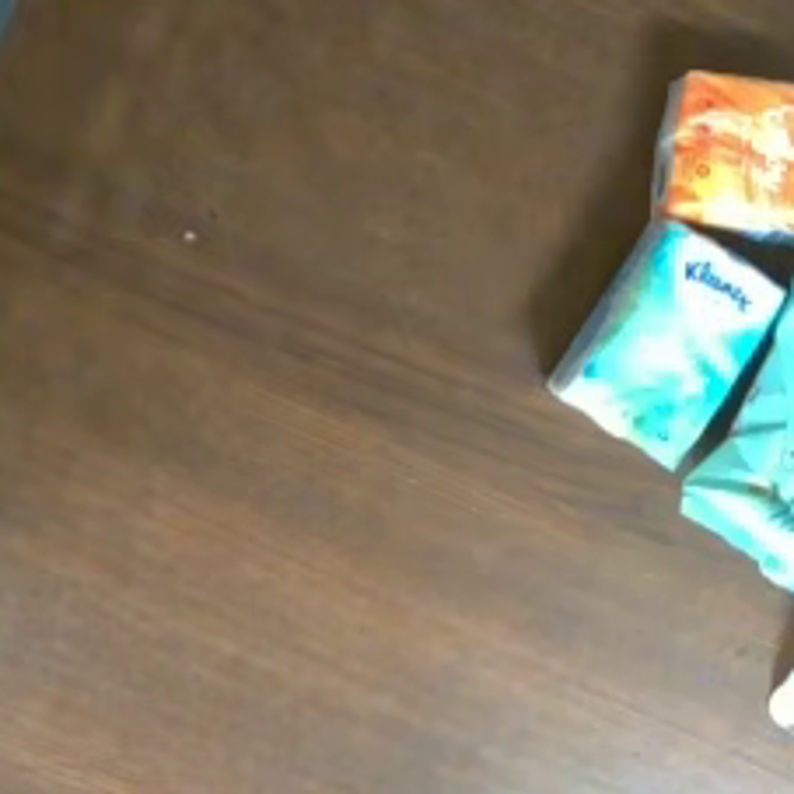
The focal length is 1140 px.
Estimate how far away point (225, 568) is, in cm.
42.2
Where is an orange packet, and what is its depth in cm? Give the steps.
Pixel: (767, 152)
Edge pixels: (760, 234), (779, 81)
Span in the image = √((779 - 760)² + (234 - 81)²) = 154 px
Real span ≈ 5.3 cm
Depth = focal length · real span / span in the image = 1140 · 5.3 / 154 = 39.2 cm
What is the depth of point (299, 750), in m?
0.426
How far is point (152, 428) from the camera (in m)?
0.420
